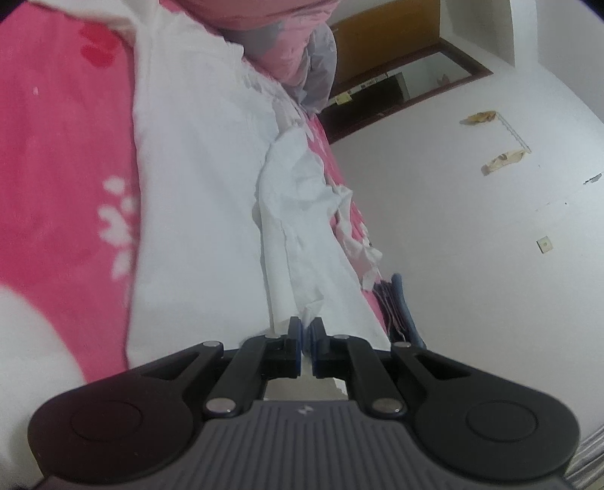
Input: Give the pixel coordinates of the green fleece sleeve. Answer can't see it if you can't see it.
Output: can't see it
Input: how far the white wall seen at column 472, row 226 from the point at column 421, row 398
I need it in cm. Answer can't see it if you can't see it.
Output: 167.9
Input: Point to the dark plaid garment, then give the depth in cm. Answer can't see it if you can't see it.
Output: can't see it
